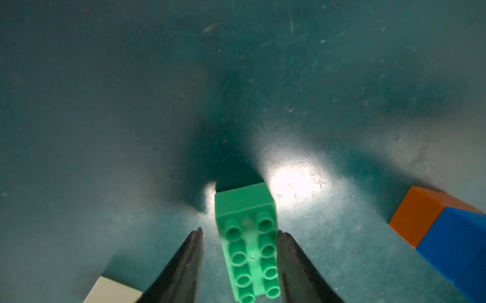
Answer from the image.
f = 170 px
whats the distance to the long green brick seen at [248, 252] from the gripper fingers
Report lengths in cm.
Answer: That's about 0.8 cm.
